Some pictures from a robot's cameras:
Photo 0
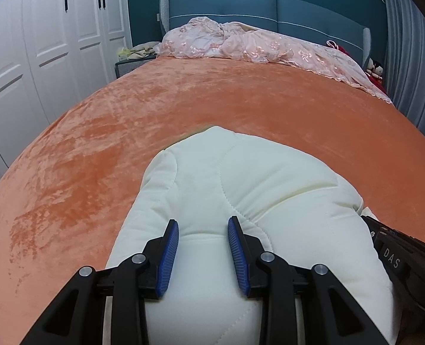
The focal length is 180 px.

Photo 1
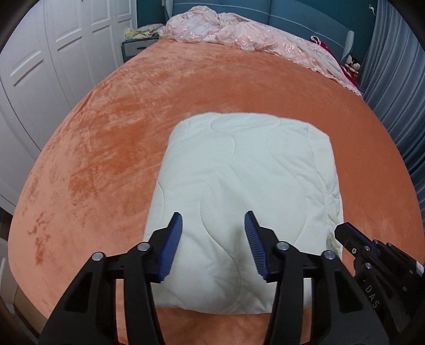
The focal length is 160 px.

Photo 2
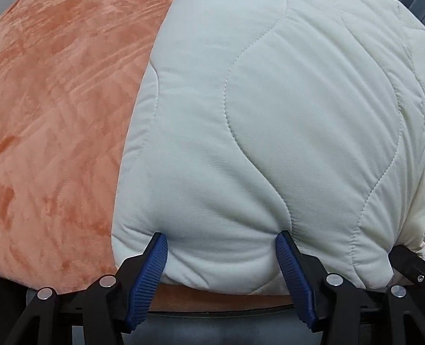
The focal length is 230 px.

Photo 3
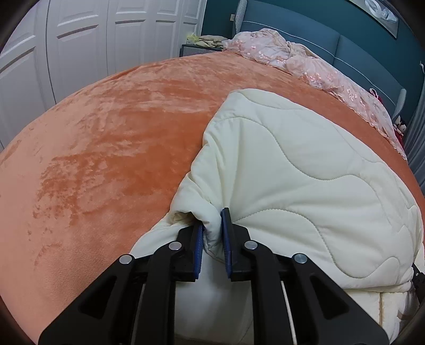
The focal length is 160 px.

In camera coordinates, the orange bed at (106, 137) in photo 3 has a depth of 16.1 cm.
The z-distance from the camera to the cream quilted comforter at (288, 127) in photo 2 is 10.9 cm.
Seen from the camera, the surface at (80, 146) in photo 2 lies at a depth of 19.6 cm.
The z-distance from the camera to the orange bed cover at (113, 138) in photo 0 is 28.7 cm.
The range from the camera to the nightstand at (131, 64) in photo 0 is 128.6 cm.
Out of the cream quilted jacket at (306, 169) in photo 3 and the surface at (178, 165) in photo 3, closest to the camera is the cream quilted jacket at (306, 169) in photo 3.
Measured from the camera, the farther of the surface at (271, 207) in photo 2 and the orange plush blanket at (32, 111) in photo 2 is the orange plush blanket at (32, 111) in photo 2.
